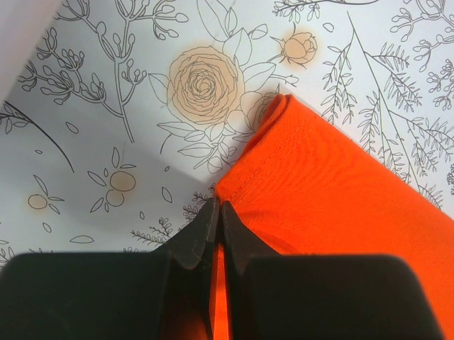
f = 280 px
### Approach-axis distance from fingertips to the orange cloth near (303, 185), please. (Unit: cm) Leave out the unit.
1.6

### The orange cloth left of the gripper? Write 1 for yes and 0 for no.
0

